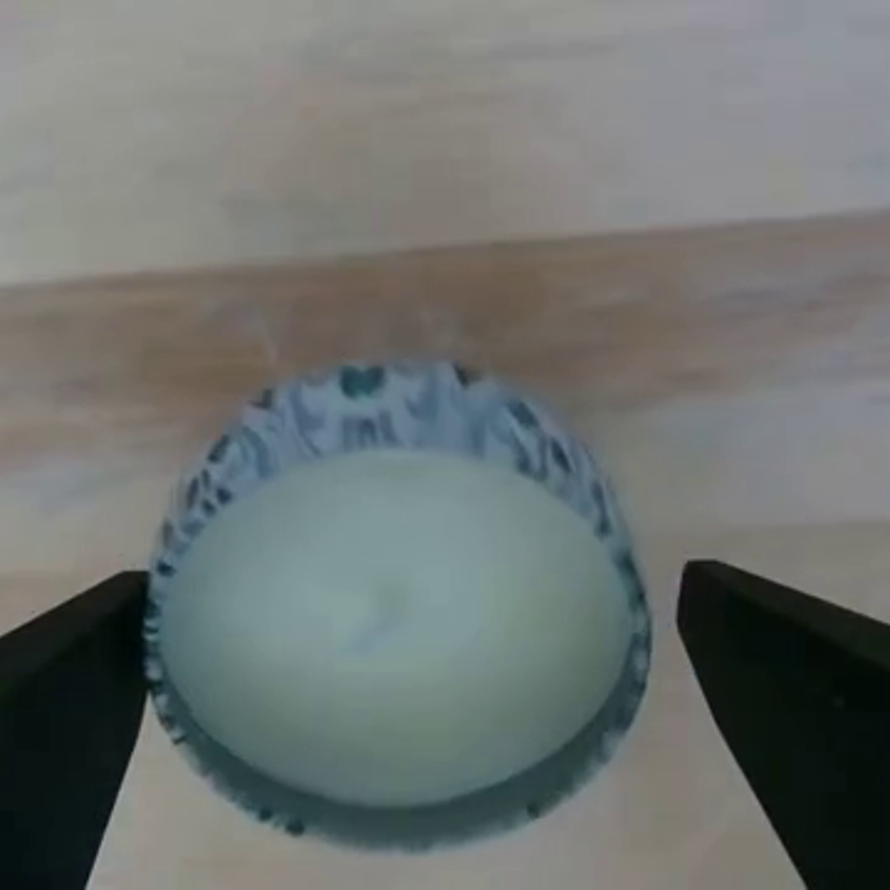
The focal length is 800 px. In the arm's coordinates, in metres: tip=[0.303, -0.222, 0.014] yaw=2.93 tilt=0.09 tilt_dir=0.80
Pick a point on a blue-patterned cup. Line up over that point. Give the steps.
Blue-patterned cup: at (466, 428)
Spot straight below the gripper: (411, 592)
Error right in the picture ≈ 0.005 m
Error up in the picture ≈ 0.028 m
Picture right, in the arm's axes = (cos(yaw), sin(yaw)) = (cos(2.93), sin(2.93)) = (-0.978, 0.210)
Picture up, in the arm's axes = (-sin(yaw), cos(yaw)) = (-0.210, -0.978)
Move = error right * picture right + error up * picture up = 0.005 * (-0.978, 0.210) + 0.028 * (-0.210, -0.978) = (-0.011, -0.026) m
Goal = tip + move = (0.303, -0.222) + (-0.011, -0.026) = (0.292, -0.248) m
Distance to move = sqrt((-0.011)^2 + (-0.026)^2) = 0.028 m
Lined up already (within 0.02 m)? 0.028 >= 0.02, so no
